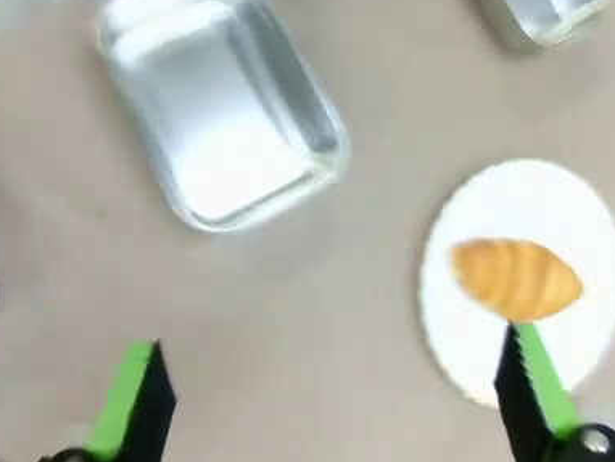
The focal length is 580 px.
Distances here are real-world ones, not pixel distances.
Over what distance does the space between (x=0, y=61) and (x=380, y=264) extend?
0.350 m

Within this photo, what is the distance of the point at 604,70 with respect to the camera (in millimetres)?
561

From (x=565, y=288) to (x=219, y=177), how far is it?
310 mm

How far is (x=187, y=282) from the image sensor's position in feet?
1.424

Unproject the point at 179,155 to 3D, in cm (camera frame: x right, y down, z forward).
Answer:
(-9.8, -5.7, 43.7)

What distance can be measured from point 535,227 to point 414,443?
0.222 m

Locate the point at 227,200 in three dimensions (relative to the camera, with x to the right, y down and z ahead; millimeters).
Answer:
(-61, -23, 445)

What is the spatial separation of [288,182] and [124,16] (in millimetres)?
179

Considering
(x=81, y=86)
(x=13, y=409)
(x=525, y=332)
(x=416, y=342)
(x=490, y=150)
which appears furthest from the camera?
(x=490, y=150)

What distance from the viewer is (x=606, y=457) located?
3.51 inches

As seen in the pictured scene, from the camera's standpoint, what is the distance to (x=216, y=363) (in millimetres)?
435

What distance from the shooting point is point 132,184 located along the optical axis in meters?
0.428

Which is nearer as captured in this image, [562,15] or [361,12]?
[361,12]

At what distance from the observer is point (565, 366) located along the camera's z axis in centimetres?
50.8

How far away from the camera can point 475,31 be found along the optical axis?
1.707 ft

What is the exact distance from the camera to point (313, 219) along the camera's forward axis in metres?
0.464

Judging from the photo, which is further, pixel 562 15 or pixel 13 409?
pixel 562 15
